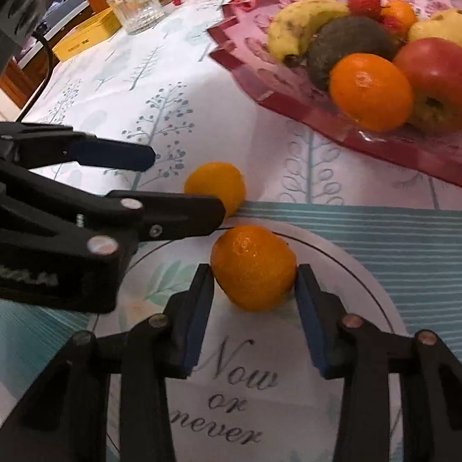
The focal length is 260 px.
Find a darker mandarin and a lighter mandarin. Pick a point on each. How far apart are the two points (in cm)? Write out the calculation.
Darker mandarin: at (253, 267), depth ~ 10.3 cm
Lighter mandarin: at (217, 186), depth ~ 13.7 cm
Offset in the image plane ~ 3.9 cm
Depth offset = 13.7 - 10.3 = 3.4 cm
Distance = sqrt(offset in the image plane**2 + depth offset**2) = sqrt(3.9**2 + 3.4**2) = 5.2 cm
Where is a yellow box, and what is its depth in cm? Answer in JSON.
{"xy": [90, 32], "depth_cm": 37.5}
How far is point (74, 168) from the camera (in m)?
0.219
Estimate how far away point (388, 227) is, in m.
0.133
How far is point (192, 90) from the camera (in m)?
0.224
